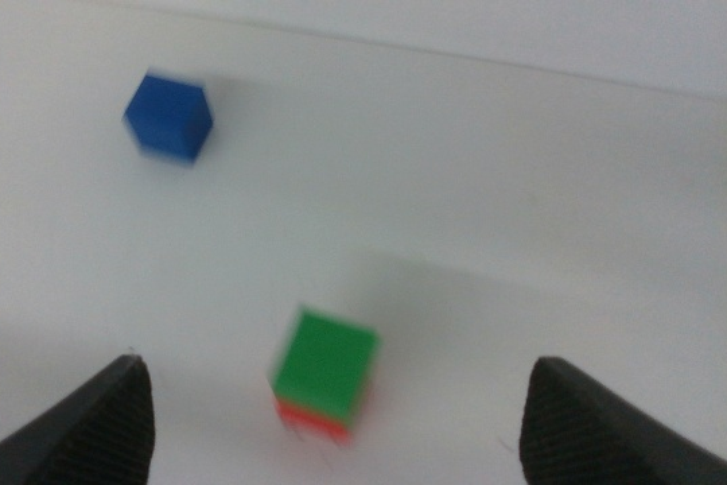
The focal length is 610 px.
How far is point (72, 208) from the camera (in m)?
0.503
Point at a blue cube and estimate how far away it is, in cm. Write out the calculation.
Location: (170, 119)
Edges: (128, 105), (209, 129)
Size in the image = sqrt((209 - 128)**2 + (129 - 105)**2) = 84 px
Real size ~ 6.8 cm
Distance = focal length * real size / size in the image = 610 * 6.8 / 84 = 49.4 cm
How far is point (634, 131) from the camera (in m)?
0.521
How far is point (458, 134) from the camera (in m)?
0.524
